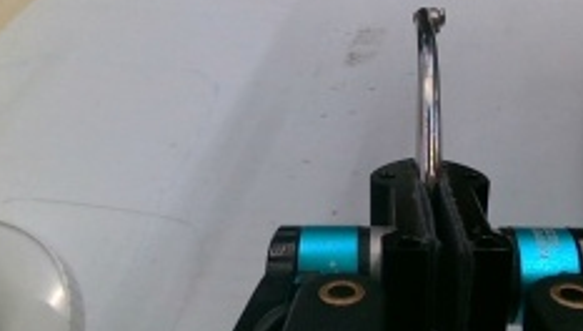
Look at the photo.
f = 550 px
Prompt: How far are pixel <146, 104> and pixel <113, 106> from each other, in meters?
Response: Around 0.023 m.

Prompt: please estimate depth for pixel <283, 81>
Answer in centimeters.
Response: Around 40.5 cm.

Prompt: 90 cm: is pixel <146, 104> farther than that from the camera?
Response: No.

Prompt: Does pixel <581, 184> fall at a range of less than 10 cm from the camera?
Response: No.

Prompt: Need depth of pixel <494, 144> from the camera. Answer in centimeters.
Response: Around 34.1 cm.

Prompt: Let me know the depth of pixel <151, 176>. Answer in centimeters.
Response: Around 35.2 cm.

